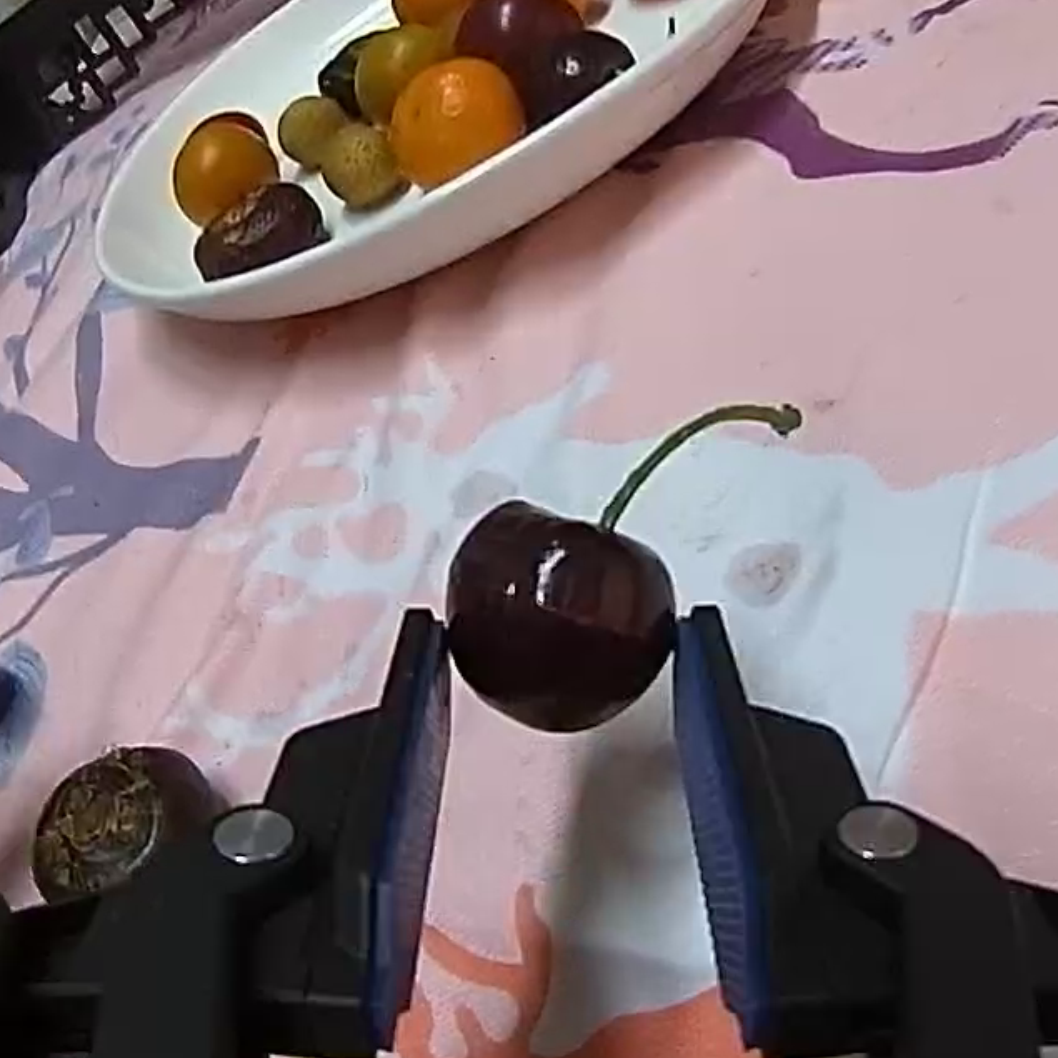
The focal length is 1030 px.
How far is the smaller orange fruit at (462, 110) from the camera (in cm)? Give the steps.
True span ≈ 3.6 cm
Edge pixels: (394, 151), (510, 82)
Span in pixels = √((510 − 394)² + (151 − 82)²) = 135 px
Depth = focal length × true span ÷ span in pixels = 1030 × 3.6 ÷ 135 = 27.5 cm
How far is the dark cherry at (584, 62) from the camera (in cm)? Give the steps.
True span ≈ 3.1 cm
Edge pixels: (521, 101), (621, 41)
Span in pixels = √((621 − 521)² + (101 − 41)²) = 117 px
Depth = focal length × true span ÷ span in pixels = 1030 × 3.1 ÷ 117 = 27.3 cm
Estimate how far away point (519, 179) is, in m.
0.230
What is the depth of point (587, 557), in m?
0.116
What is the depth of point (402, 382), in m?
0.247
